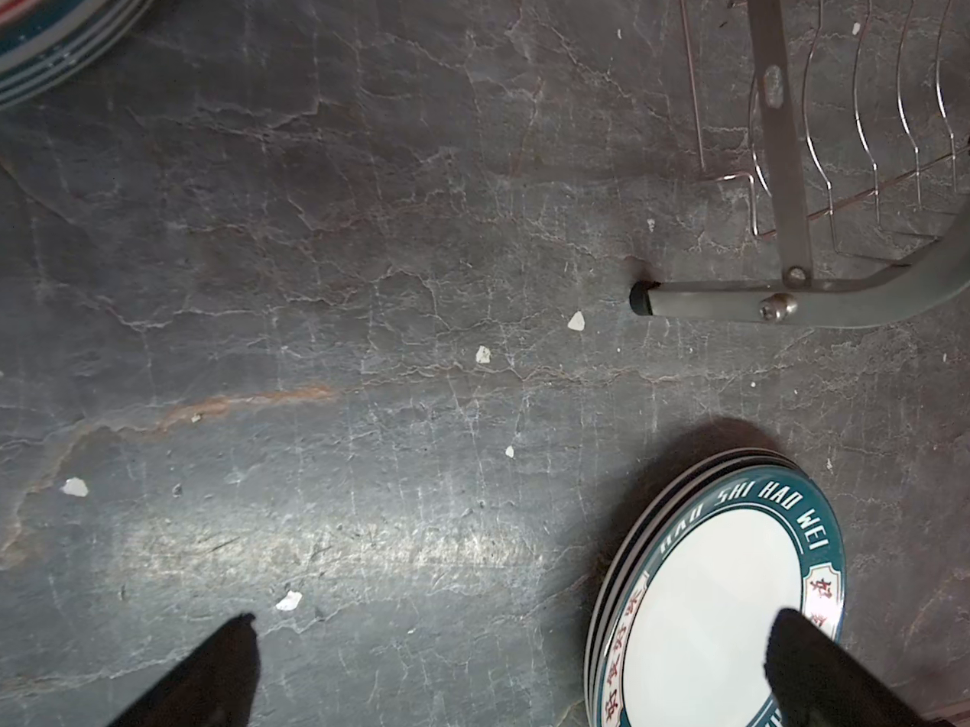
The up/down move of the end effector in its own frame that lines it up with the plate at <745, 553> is 14.2cm down.
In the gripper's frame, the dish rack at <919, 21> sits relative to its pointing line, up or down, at 11.3cm up.
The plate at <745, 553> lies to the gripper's right.
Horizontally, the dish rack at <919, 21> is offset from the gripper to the right.
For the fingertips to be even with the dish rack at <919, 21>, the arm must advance 31.3cm.
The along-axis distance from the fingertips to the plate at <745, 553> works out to 15.0cm.
